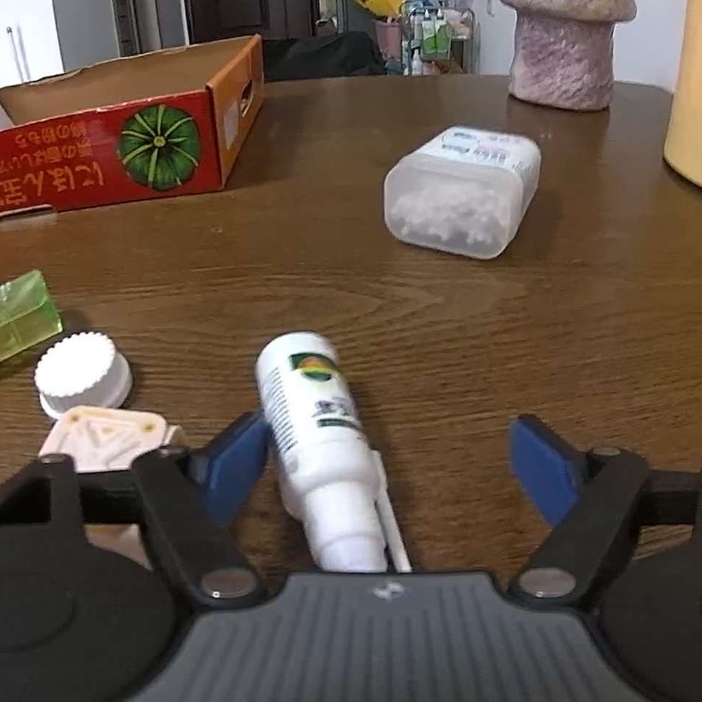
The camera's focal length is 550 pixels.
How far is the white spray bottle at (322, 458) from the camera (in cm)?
16.0
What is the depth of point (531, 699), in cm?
3.8
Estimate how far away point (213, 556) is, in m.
0.06
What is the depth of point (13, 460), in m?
0.17
